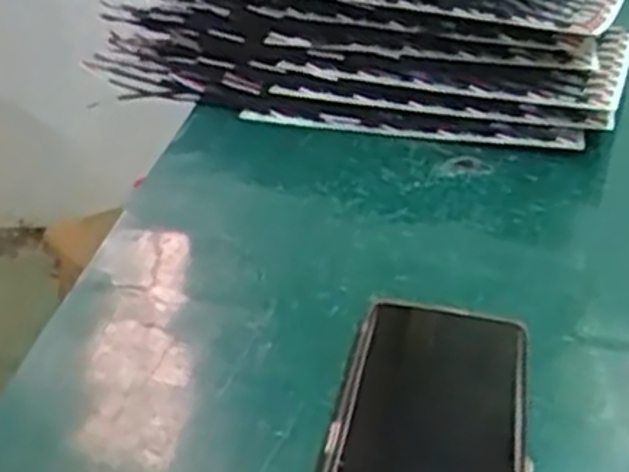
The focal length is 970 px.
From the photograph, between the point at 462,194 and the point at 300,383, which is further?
the point at 462,194

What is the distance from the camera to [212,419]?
0.411m

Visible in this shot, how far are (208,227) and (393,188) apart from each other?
0.120 metres

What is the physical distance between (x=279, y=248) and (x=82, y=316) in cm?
11.7

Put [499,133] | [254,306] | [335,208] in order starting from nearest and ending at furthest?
1. [254,306]
2. [335,208]
3. [499,133]

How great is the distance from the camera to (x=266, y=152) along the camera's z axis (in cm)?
64.1

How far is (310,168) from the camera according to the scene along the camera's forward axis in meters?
0.619

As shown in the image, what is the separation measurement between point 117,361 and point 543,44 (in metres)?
0.358

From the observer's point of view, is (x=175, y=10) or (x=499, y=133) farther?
(x=175, y=10)

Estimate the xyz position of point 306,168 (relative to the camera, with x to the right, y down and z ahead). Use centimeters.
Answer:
(-0.5, -4.4, 61.9)

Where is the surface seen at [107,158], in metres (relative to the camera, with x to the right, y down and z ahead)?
(-0.347, -0.131, 1.614)

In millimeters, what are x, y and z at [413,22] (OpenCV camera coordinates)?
(69, -148, 663)

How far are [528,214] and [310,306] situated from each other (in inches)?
6.31

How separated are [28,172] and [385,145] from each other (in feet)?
3.903

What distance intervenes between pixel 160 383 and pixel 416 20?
345 millimetres

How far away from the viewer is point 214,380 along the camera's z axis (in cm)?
42.9

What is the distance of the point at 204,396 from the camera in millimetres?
422

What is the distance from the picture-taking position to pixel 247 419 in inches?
16.12

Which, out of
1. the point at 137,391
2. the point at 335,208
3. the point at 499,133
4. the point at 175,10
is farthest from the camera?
the point at 175,10

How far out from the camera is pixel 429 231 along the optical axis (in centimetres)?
55.1

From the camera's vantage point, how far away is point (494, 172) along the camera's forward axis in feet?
2.014

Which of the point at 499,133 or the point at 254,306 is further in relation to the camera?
the point at 499,133

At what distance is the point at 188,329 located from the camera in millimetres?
458
